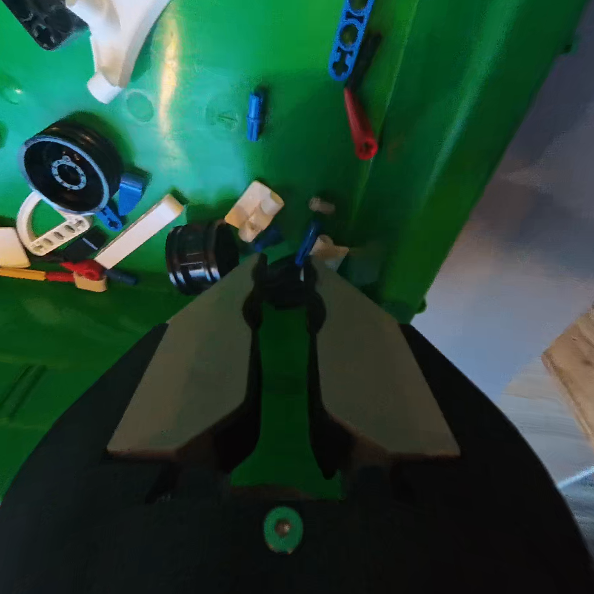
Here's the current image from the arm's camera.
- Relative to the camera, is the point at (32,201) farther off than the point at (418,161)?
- Yes.
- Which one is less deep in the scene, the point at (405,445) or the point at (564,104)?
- The point at (405,445).
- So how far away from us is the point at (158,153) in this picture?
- About 13.1 cm.
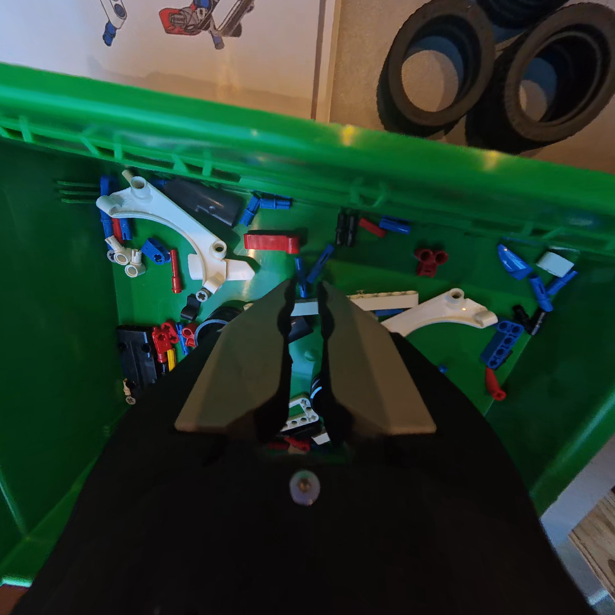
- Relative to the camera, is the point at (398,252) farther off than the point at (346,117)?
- Yes.
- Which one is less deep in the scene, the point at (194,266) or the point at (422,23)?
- The point at (422,23).
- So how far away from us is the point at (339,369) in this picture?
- About 8.0 cm.
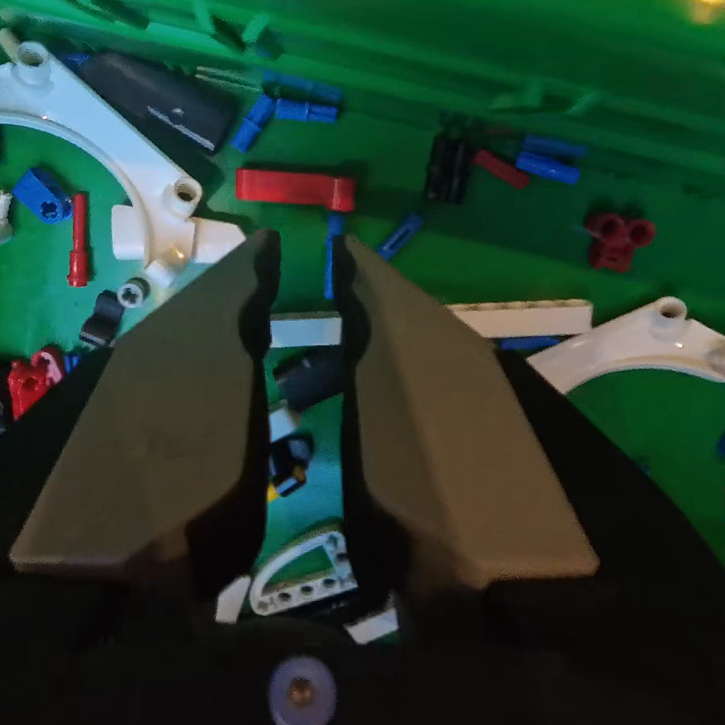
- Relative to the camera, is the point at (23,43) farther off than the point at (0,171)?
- No.
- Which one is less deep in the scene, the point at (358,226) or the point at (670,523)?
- The point at (670,523).
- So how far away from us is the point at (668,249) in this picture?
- About 16.6 cm.
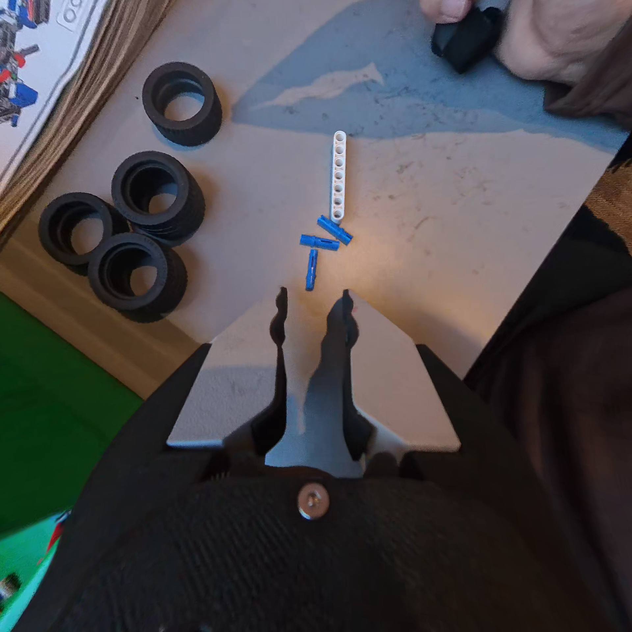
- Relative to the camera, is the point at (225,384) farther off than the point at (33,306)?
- No.
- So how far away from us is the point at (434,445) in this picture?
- About 6.3 cm.
